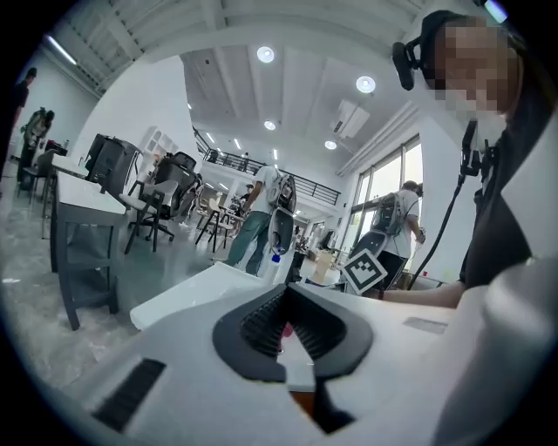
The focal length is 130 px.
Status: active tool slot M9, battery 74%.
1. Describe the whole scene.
A fisheye view looks past a gripper's dark jaws into a bright, open indoor space with a high white ceiling and round lights. Several people are standing around, some wearing backpack-like gear, and a person with headgear and a blurred face is close by on the right. There are white tables, office chairs and a railing on an upper level in the background.
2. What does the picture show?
A wide-angle gripper camera view of a bright workspace with tables, chairs and several people, some wearing gear on their backs.
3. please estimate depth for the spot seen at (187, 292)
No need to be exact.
~0.3 metres
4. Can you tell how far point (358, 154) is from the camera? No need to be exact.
~4.5 metres
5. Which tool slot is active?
M9
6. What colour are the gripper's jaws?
Dark grey or black.
